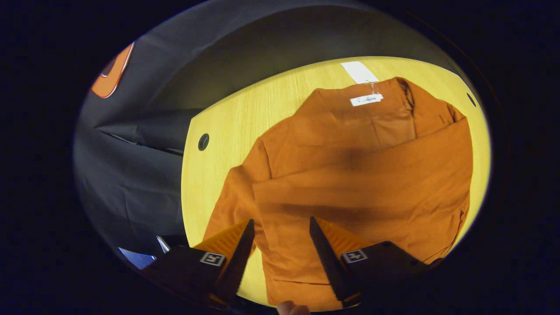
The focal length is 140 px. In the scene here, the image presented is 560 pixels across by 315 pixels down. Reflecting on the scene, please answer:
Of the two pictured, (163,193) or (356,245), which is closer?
(356,245)

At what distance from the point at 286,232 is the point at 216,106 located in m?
0.437

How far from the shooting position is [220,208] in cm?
27.0

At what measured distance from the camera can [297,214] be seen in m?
0.184

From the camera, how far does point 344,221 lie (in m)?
0.157

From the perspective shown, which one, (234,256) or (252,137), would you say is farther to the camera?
(252,137)

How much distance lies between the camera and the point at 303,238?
7.12 inches

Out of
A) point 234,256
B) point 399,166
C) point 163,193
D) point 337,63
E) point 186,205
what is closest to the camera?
point 234,256

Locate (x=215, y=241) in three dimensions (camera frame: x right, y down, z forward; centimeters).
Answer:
(-5.5, 7.7, 9.1)

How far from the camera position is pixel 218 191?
0.300m

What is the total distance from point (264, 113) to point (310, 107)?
0.364ft

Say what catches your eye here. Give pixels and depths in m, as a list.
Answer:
- rust-orange corduroy garment (350, 183): 0.164 m
- pale wooden counter (218, 175): 0.309 m

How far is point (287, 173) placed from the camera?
210 mm

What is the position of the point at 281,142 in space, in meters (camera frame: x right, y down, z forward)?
(0.002, -0.034, 0.232)

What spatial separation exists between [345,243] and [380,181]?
107 millimetres

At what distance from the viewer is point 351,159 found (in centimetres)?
17.2

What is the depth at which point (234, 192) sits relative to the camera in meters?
0.252

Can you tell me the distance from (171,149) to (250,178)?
0.535 metres
